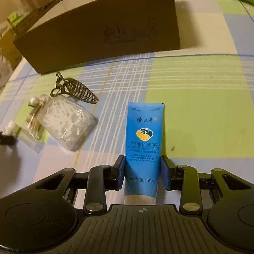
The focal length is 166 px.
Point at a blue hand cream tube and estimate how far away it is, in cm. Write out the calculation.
Location: (144, 143)
Endpoints: (125, 152), (161, 154)
Size in pixels = √((161 - 125)² + (154 - 152)²) = 36 px
Real size ≈ 3.0 cm
Distance = focal length × real size / size in pixels = 166 × 3.0 / 36 = 13.8 cm
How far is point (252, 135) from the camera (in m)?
0.161
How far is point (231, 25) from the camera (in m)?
0.276
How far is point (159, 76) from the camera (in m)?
0.244
